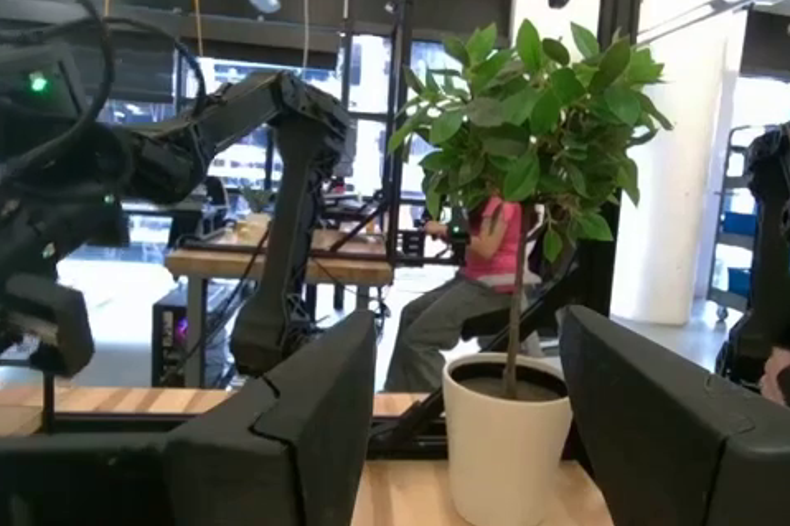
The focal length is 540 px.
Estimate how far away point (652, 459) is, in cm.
7.2
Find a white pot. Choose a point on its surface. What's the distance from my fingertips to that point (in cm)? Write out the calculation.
Where the fingertips would meet: pixel (467, 332), depth ≈ 11.0 cm
White pot: pixel (505, 432), depth ≈ 49.0 cm
Ahead = object depth - fingertip depth = 49.0 - 11.0 = 38.0 cm
Right of the fingertips ≈ 7.1 cm
Down from the fingertips ≈ 15.9 cm
Straight-line distance = √(ahead² + right² + down²) = √(38.0² + 7.1² + 15.9²) = 41.8 cm
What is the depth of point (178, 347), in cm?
241.1
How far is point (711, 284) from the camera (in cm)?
426.1
